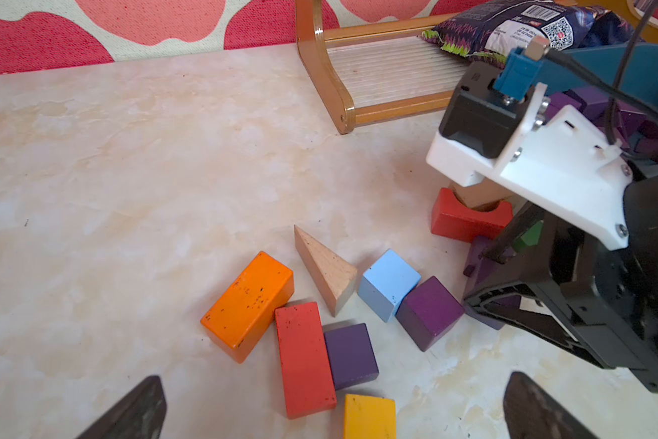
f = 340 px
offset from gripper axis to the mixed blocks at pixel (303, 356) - 1.7 centimeters to the left and 8.9 centimeters down
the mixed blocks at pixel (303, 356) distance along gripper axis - 8.2 centimeters
